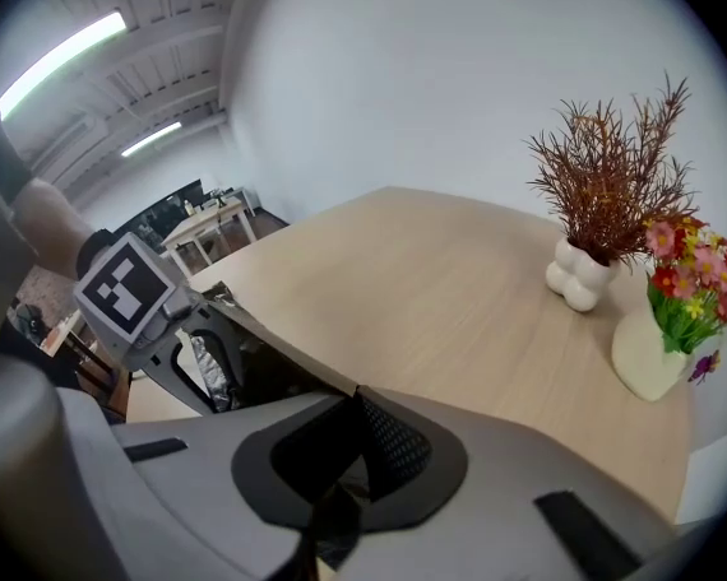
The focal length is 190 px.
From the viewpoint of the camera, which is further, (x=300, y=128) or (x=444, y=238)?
(x=300, y=128)

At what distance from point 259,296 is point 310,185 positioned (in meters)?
1.457

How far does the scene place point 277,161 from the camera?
5.597ft

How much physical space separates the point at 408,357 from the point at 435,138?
722 mm

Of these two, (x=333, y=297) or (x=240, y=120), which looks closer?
(x=333, y=297)

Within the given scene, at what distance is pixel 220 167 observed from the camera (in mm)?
3070

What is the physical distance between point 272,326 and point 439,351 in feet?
0.785

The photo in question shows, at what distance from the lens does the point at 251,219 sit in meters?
3.421

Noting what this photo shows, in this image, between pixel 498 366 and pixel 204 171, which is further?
pixel 204 171

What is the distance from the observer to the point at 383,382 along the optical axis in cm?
19.5

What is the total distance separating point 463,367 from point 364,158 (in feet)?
3.320

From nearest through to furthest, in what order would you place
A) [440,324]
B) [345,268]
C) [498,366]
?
1. [498,366]
2. [440,324]
3. [345,268]

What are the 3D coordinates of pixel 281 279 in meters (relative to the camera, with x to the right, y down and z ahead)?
(-0.169, -0.022, 0.374)

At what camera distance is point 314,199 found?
1544mm

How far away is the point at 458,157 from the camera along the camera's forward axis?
20.86 inches

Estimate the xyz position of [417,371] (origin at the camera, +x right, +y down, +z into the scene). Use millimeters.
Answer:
(59, 88, 198)

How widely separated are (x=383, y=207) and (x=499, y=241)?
1.228 ft

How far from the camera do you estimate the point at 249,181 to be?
3.302 metres

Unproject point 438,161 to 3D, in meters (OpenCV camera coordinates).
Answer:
(0.275, -0.467, 0.594)

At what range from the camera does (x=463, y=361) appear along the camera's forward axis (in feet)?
0.644

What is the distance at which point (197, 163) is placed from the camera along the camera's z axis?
274.0cm

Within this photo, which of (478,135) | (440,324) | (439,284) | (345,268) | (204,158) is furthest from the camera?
(204,158)

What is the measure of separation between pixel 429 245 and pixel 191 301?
1.307 feet
